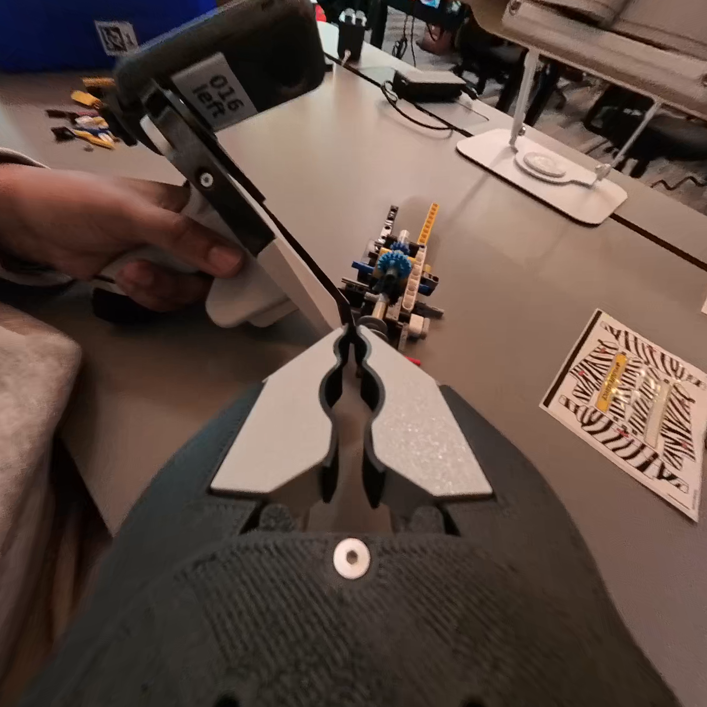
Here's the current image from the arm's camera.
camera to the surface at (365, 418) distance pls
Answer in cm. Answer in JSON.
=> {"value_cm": 18.7}
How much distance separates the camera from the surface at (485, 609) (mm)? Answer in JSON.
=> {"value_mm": 44}
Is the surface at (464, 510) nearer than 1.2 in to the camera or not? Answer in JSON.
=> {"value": false}
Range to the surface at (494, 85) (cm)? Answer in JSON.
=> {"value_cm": 274.8}
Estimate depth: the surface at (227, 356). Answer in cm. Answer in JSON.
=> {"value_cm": 19.5}
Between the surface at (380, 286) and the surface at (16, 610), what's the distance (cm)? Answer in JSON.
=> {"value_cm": 22.5}
